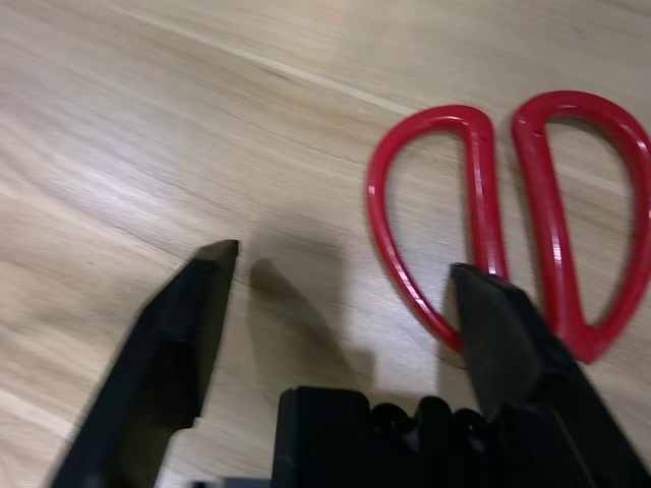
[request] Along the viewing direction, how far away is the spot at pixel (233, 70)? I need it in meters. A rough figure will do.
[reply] Approx. 0.14 m
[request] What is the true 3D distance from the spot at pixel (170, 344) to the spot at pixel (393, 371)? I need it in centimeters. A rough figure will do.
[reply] Approx. 7 cm
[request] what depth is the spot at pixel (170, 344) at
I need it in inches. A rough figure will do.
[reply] Approx. 3 in
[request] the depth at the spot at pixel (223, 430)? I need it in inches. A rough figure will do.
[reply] Approx. 5 in
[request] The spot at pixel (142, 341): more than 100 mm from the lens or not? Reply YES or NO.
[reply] NO
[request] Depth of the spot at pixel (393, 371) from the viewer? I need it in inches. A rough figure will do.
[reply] Approx. 5 in
